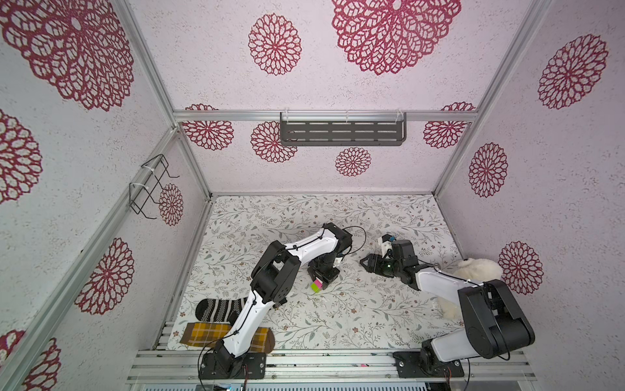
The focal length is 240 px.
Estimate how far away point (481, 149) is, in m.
0.973
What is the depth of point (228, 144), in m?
1.064
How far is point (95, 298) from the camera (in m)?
0.632
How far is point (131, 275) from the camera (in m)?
0.761
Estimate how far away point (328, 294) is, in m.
0.908
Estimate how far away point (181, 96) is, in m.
0.902
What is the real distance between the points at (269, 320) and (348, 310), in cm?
28.4
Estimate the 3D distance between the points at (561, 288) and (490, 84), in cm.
70.0
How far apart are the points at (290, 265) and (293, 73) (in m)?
0.668
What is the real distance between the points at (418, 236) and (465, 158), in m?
0.400
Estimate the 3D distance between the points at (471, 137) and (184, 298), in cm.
130.2
